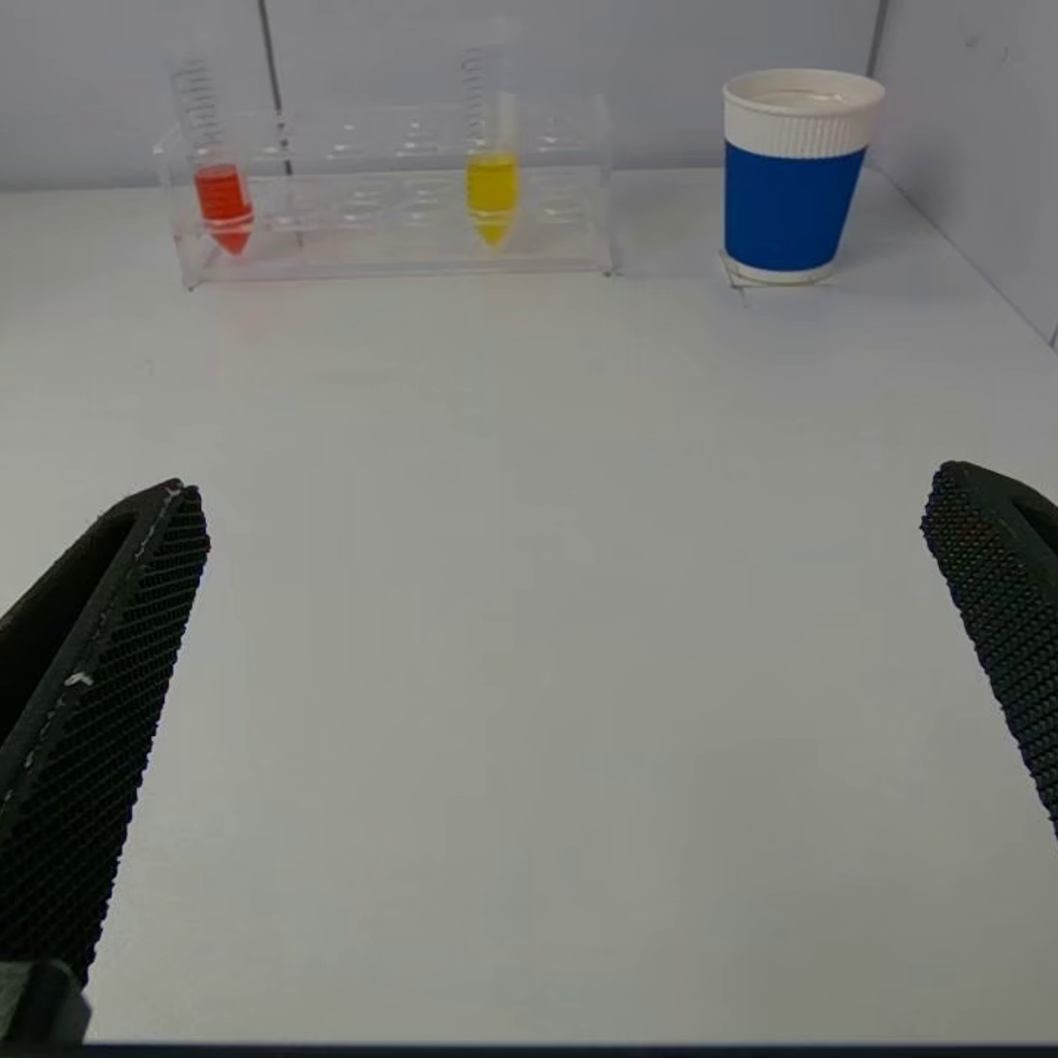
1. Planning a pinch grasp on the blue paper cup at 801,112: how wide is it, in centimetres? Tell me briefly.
Measured across, the blue paper cup at 801,112 comes to 6.3 cm.
